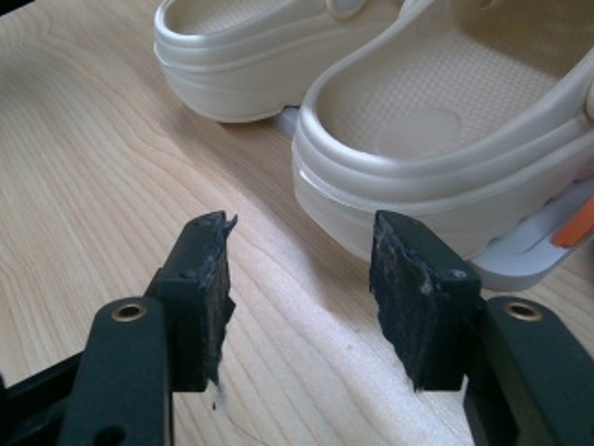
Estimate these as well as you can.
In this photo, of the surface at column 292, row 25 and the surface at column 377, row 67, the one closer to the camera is the surface at column 377, row 67.
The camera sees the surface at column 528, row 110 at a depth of 13 centimeters.
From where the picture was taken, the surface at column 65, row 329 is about 18 centimeters away.
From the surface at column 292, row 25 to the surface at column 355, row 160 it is 11 centimeters.
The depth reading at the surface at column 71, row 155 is 25 centimeters.
